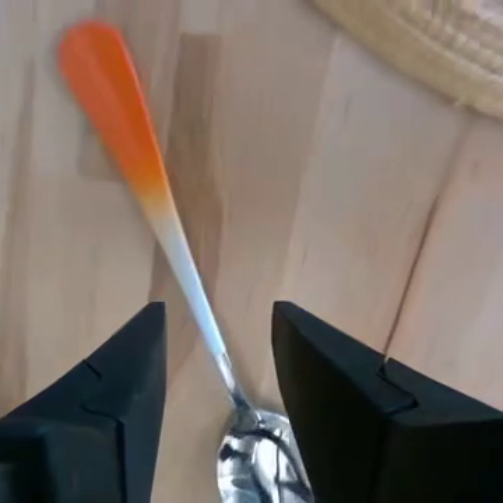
Question: Does the thin utensil handle at column 94, row 55 sit on the left-hand side of the gripper in this picture?
Answer: yes

Question: Determine the axial distance between the fingertips and the thin utensil handle at column 94, row 55. [centimeters] Number only.
Answer: 5.3

Question: Vertical offset of the thin utensil handle at column 94, row 55 w.r.t. gripper axis, tool frame. [centimeters]
Answer: up by 6.2

